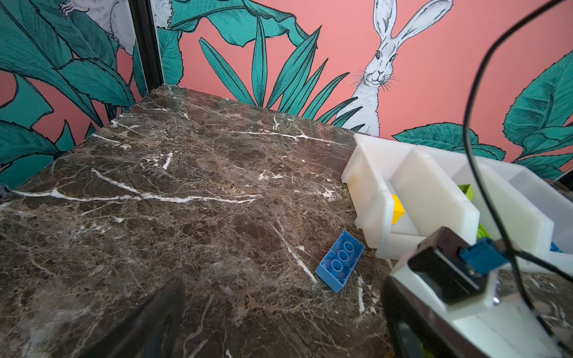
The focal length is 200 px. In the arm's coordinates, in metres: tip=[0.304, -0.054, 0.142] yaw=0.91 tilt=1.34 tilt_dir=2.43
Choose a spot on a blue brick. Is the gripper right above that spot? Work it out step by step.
Blue brick: pixel (335, 269)
Going straight down, the gripper lands at: (245, 355)
Offset right in the picture ≈ 0.094 m
Offset up in the picture ≈ 0.073 m
Picture right, in the arm's axes = (cos(yaw), sin(yaw)) = (cos(0.91), sin(0.91)) = (0.614, 0.790)
Picture up, in the arm's axes = (-sin(yaw), cos(yaw)) = (-0.790, 0.614)
Move = offset right * picture right + offset up * picture up = 0.094 * (0.614, 0.790) + 0.073 * (-0.790, 0.614) = (0.000, 0.119) m
Goal = tip + move = (0.304, -0.054) + (0.000, 0.119) = (0.304, 0.065) m
Distance to move = sqrt(0.000^2 + 0.119^2) = 0.119 m
Lined up (within 0.02 m)? 0.119 >= 0.02, so no
